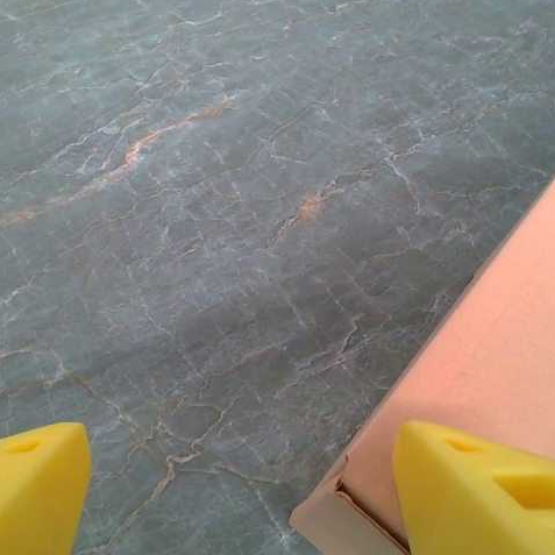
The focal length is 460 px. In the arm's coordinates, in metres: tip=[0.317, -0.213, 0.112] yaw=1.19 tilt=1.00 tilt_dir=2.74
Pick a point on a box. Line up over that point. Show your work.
Box: pixel (513, 371)
Where the gripper would land: (236, 499)
Error right in the image ~ 0.062 m
Error up in the image ~ 0.016 m
Image right, in the arm's axes = (cos(yaw), sin(yaw)) = (cos(1.19), sin(1.19)) = (0.372, 0.928)
Image up, in the arm's axes = (-sin(yaw), cos(yaw)) = (-0.928, 0.372)
Move = error right * image right + error up * image up = 0.062 * (0.372, 0.928) + 0.016 * (-0.928, 0.372) = (0.008, 0.063) m
New position = tip + move = (0.317, -0.213) + (0.008, 0.063) = (0.325, -0.150) m
Length of the move = sqrt(0.008**2 + 0.063**2) = 0.064 m
Lined up to begin with (within 0.02 m)? 0.064 >= 0.02, so no
